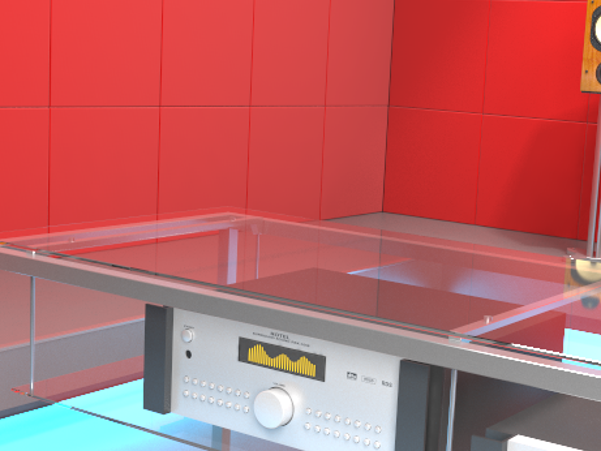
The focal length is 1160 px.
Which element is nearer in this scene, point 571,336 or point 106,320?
point 571,336

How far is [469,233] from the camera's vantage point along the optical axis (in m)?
4.90

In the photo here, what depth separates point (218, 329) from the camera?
1.47 meters

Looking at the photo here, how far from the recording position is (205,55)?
4.37 m

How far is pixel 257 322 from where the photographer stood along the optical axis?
137 cm

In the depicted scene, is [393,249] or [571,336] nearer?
[571,336]

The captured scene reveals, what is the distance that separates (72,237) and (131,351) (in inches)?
57.0

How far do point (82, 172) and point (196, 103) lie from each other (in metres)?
0.59

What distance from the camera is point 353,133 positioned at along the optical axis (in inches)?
205

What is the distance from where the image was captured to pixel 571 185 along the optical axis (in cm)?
486

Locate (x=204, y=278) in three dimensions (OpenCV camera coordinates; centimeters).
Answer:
(-12, 7, 144)

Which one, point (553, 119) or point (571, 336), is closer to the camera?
point (571, 336)

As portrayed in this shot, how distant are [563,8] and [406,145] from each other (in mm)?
983

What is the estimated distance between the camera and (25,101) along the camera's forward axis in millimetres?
3737

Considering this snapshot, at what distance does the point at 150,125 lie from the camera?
419cm

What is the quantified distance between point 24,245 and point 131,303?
5.58 feet

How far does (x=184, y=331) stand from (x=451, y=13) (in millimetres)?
3891

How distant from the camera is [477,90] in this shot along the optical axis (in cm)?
510

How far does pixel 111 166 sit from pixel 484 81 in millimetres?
1831

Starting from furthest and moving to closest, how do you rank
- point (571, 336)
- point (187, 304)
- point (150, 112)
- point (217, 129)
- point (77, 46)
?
point (217, 129), point (150, 112), point (77, 46), point (187, 304), point (571, 336)

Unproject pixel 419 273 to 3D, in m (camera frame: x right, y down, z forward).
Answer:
(0.16, 0.06, 1.54)

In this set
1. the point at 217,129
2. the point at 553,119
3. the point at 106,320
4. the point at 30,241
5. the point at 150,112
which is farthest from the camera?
the point at 553,119

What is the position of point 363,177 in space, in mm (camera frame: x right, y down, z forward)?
(288, -218, 5300)
